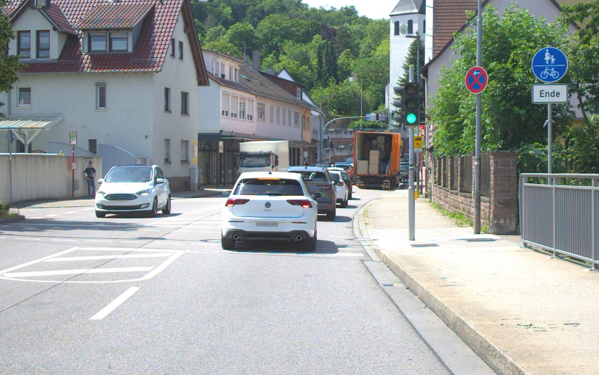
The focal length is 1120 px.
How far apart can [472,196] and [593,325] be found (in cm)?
2028

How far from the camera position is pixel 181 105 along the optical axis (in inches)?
2572

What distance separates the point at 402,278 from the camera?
16.3m

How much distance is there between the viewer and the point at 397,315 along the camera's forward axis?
12040mm

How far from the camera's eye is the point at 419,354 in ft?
30.8

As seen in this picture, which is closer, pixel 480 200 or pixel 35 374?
pixel 35 374

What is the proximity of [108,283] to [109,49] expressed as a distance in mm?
50332

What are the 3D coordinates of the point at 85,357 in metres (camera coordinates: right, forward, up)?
(-1.71, 8.97, -1.34)

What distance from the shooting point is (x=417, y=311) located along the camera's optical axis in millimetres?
12331

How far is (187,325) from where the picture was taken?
436 inches

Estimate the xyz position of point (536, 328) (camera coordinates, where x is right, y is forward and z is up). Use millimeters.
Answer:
(2100, 9954, -1245)

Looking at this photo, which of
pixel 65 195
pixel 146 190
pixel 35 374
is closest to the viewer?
pixel 35 374

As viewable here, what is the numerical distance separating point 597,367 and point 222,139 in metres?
68.2

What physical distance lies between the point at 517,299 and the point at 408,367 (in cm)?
365

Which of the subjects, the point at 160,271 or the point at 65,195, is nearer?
the point at 160,271

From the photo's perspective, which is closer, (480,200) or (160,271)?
(160,271)

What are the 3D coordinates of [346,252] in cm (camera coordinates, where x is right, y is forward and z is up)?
(86, 2039, -117)

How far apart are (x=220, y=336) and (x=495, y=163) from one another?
1701 centimetres

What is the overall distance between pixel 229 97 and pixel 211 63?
19.0ft

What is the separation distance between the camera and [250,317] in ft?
38.1

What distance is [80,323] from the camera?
35.4 feet

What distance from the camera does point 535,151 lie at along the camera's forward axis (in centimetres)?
2399

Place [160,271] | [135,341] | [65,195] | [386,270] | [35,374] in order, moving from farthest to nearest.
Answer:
[65,195], [386,270], [160,271], [135,341], [35,374]
